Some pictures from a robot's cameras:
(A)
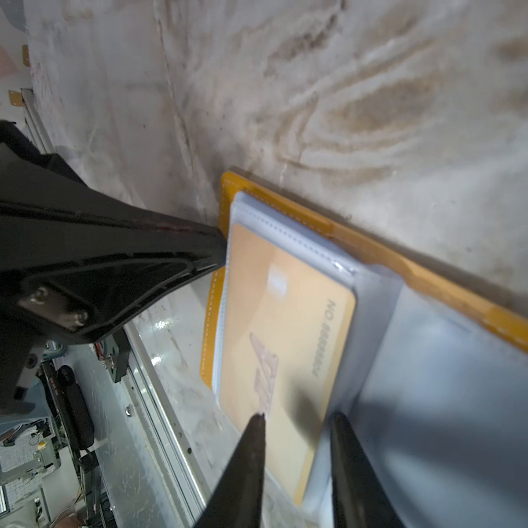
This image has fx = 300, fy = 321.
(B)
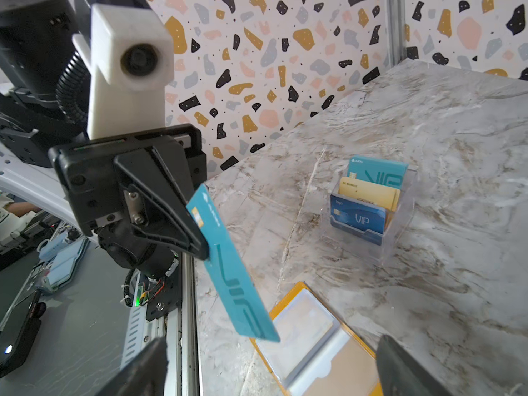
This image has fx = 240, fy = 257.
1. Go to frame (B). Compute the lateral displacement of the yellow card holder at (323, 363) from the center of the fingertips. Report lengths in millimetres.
62mm to the right
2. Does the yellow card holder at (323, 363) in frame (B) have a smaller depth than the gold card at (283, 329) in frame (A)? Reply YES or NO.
NO
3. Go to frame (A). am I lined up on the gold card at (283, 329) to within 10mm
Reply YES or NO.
NO
